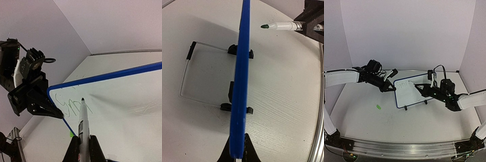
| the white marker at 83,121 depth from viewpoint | 4.3 inches |
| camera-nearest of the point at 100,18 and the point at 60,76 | the point at 100,18 |
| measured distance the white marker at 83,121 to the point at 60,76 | 26.6 inches |
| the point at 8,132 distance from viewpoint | 23.2 inches |
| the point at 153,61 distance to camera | 15.5 inches |
